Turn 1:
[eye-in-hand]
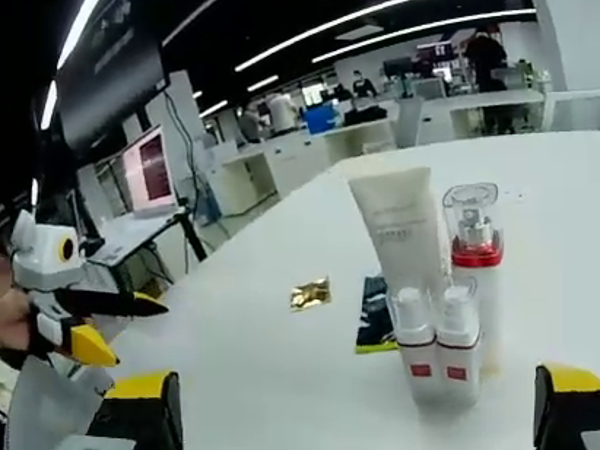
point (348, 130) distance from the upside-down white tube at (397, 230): 285cm.
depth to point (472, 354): 17cm.
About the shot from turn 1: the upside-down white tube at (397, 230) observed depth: 22cm.
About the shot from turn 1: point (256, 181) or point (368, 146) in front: Point (368, 146).
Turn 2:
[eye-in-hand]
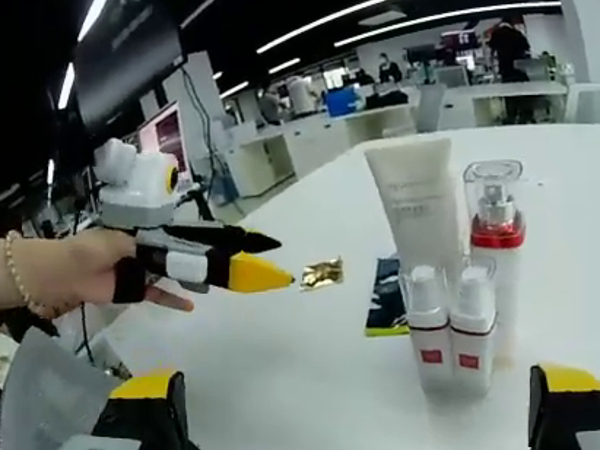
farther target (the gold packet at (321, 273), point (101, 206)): The gold packet at (321, 273).
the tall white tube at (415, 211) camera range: 20cm.
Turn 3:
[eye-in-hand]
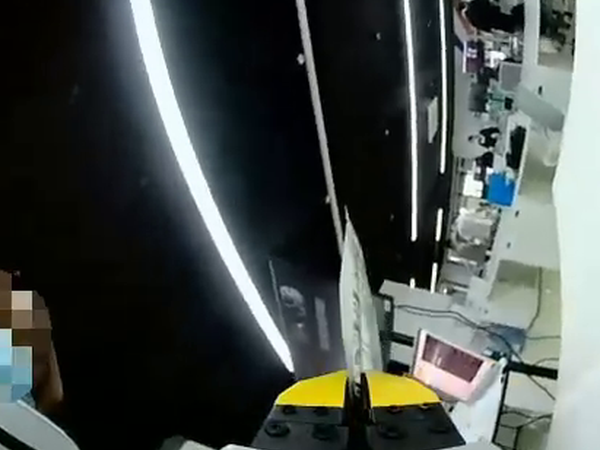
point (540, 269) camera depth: 311cm.
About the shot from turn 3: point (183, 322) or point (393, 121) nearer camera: Point (183, 322).
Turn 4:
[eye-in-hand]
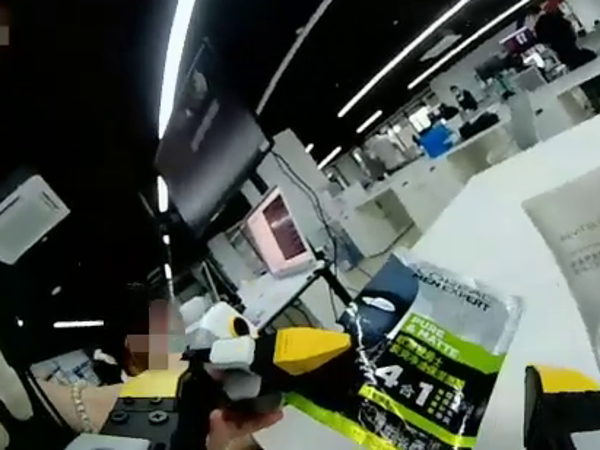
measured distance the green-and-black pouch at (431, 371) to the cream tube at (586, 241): 12cm.
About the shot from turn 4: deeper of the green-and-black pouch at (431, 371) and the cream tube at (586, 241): The green-and-black pouch.
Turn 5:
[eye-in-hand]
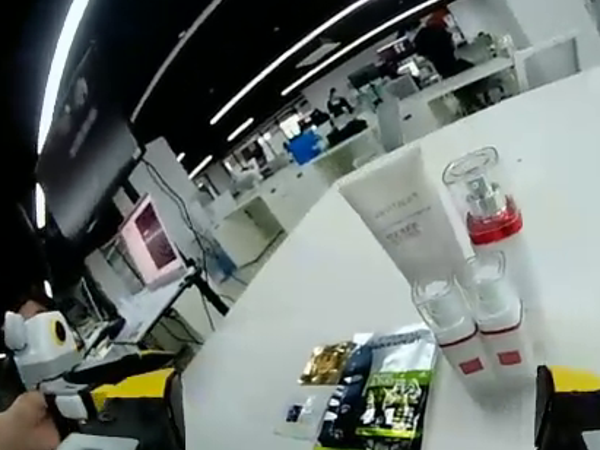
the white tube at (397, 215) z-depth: 20cm.
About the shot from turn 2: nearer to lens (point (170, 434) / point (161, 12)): Point (170, 434).
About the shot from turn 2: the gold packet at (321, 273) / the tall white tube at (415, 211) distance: 27cm.
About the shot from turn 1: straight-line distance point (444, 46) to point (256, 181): 378cm.
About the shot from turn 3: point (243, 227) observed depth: 268cm.
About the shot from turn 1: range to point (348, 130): 289cm.
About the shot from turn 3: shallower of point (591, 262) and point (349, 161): Point (591, 262).
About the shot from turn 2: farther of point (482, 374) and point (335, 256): Point (335, 256).
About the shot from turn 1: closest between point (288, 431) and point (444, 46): Point (288, 431).
